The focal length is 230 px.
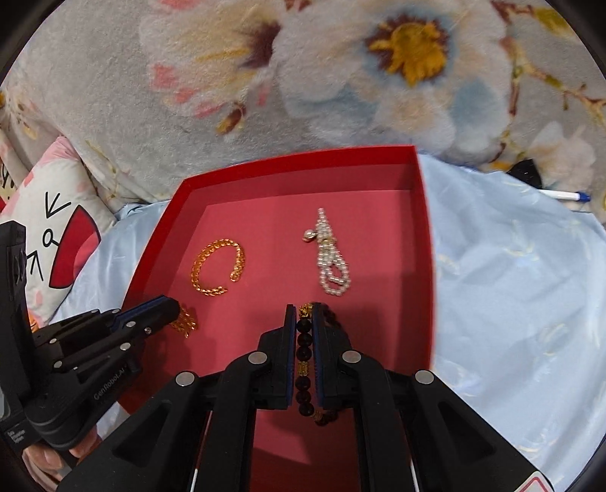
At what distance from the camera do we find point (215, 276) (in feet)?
0.684

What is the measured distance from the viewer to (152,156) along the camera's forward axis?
11.14 inches

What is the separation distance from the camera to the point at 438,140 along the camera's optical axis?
19.0 cm

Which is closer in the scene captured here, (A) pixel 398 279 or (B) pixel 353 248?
(A) pixel 398 279

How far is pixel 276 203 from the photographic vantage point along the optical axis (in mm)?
229

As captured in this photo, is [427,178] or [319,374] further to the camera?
[427,178]

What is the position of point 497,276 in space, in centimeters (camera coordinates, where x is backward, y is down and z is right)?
(-13.0, 1.6, 14.3)

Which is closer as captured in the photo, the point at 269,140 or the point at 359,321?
the point at 359,321

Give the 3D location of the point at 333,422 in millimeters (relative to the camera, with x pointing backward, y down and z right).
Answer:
(-121, 107, 19)

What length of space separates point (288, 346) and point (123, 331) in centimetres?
11.1

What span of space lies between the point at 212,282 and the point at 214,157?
0.588ft

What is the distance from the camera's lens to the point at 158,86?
6.77 inches

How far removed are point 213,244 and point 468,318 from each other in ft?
0.775

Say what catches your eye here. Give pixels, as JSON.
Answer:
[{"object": "pen", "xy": [564, 196]}, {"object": "gold chain", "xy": [185, 321]}, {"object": "gold cuff bracelet", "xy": [217, 267]}, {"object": "blue cloth", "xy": [511, 284]}, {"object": "dark bead bracelet", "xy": [304, 359]}, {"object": "cat-face cushion", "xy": [53, 234]}]

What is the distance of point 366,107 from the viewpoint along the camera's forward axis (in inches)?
7.16

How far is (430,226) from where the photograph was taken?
0.377 ft

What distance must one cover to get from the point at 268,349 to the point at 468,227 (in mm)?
174

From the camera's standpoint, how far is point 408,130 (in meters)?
0.191
